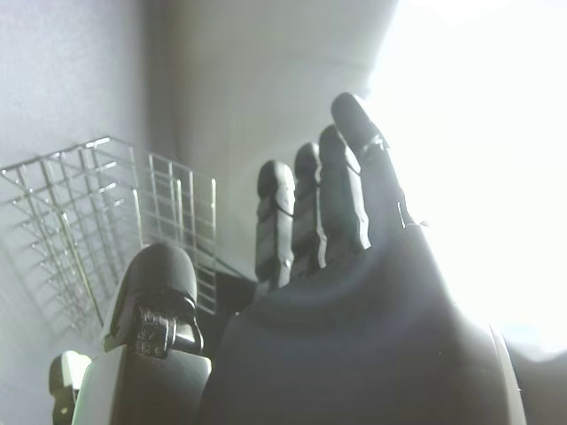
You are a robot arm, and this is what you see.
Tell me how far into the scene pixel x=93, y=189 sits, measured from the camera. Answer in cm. It's 34.7cm away.
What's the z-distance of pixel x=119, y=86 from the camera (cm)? About 33.6cm.
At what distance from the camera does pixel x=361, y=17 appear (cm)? I'd estimate 34.4cm.
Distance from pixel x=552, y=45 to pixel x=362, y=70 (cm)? ~21.0cm
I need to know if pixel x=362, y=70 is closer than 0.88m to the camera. yes
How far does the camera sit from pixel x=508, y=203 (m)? It's about 0.440m away.
